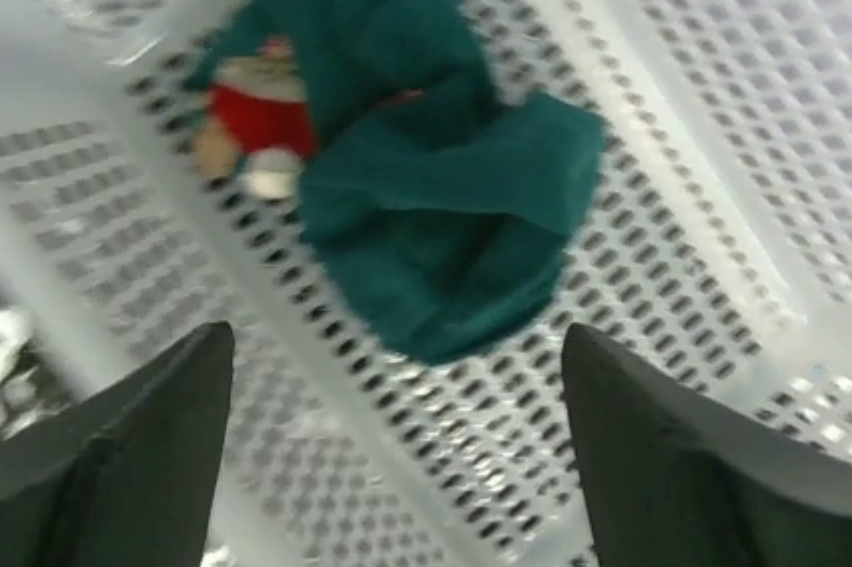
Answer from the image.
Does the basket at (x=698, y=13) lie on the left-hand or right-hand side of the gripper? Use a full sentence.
Relative to the end effector, the basket at (x=698, y=13) falls on the right.

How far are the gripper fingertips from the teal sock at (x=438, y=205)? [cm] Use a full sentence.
The teal sock at (x=438, y=205) lies roughly 10.9 centimeters from the fingertips.

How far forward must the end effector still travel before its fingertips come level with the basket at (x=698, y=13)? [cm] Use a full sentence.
The fingertips would come level with the basket at (x=698, y=13) after a forward move of 17.7 centimeters.

